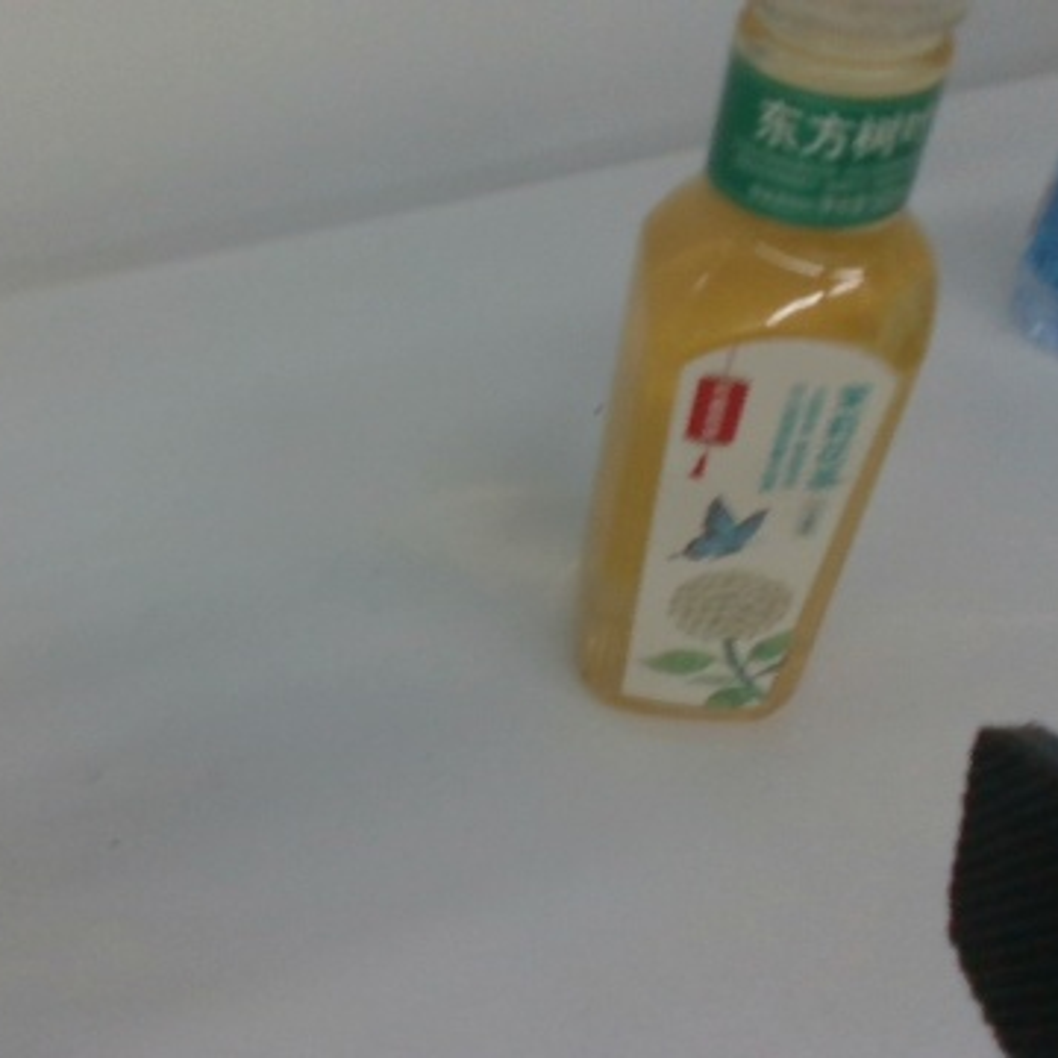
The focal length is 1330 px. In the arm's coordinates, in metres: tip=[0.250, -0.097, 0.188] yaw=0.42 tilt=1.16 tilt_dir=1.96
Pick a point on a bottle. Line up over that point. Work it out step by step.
Bottle: at (780, 304)
Where the gripper would land: below the image
Offset right in the image ≈ 0.078 m
Offset up in the image ≈ 0.149 m
Image right, in the arm's axes = (cos(yaw), sin(yaw)) = (cos(0.42), sin(0.42)) = (0.913, 0.408)
Image up, in the arm's axes = (-sin(yaw), cos(yaw)) = (-0.408, 0.913)
Move = offset right · image right + offset up · image up = 0.078 · (0.913, 0.408) + 0.149 · (-0.408, 0.913) = (0.010, 0.168) m
New position = tip + move = (0.250, -0.097) + (0.010, 0.168) = (0.260, 0.071) m
Distance to move = √(0.010² + 0.168²) = 0.168 m
Already lined up (within 0.02 m)? 0.168 ≥ 0.02, so no
